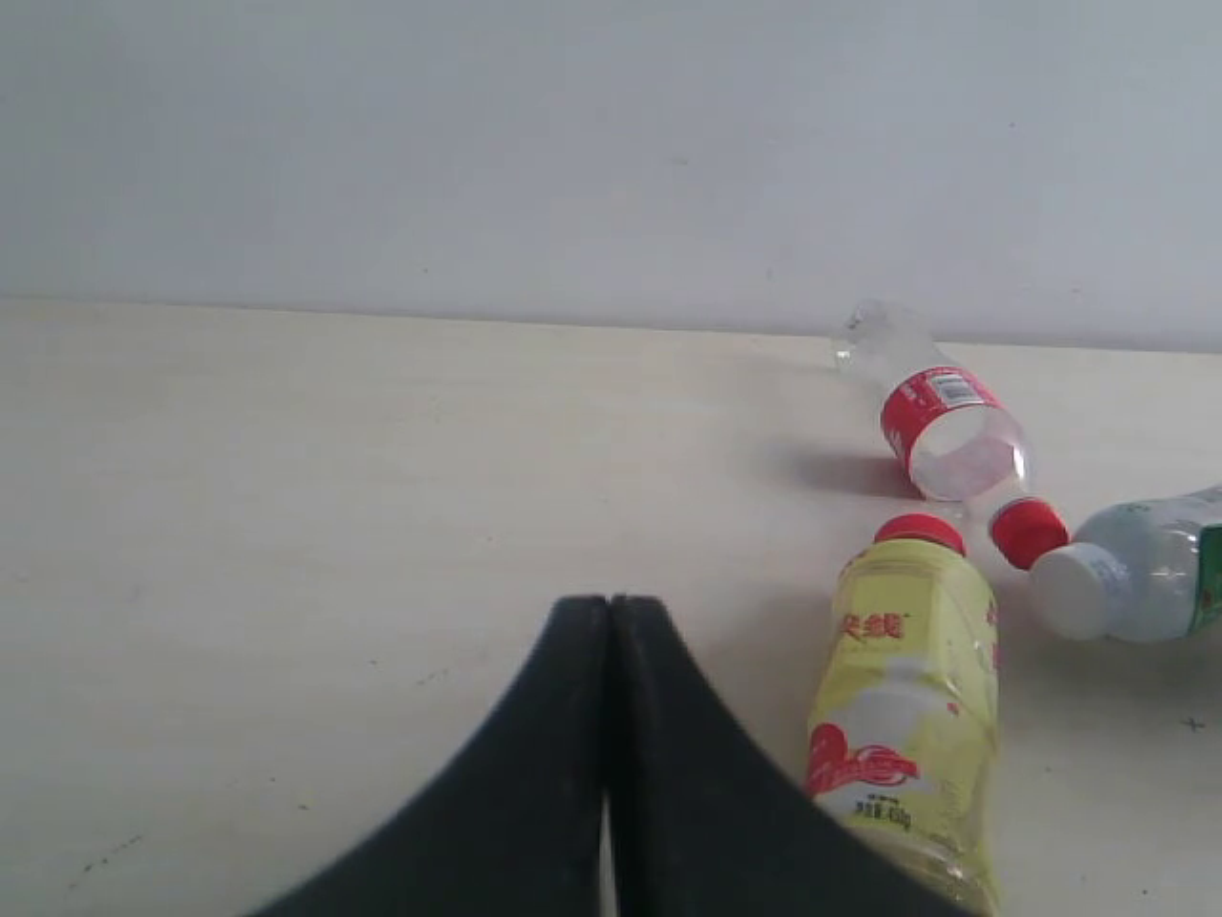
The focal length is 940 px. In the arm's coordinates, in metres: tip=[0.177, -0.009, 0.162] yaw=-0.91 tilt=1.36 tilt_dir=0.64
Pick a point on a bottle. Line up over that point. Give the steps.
Bottle: pixel (905, 702)
Going straight down, the gripper lands: below the picture
Offset right in the picture ≈ 0.109 m
Offset up in the picture ≈ 0.128 m
Picture right, in the arm's axes = (cos(yaw), sin(yaw)) = (cos(-0.91), sin(-0.91)) = (0.614, -0.790)
Picture up, in the arm's axes = (-sin(yaw), cos(yaw)) = (0.790, 0.614)
Move = offset right × picture right + offset up × picture up = 0.109 × (0.614, -0.790) + 0.128 × (0.790, 0.614) = (0.168, -0.008) m
Target = tip + move = (0.177, -0.009) + (0.168, -0.008) = (0.345, -0.017) m
Length of the move = √(0.168² + (-0.008)²) = 0.168 m
Already lined up (within 0.02 m)? 0.168 ≥ 0.02, so no
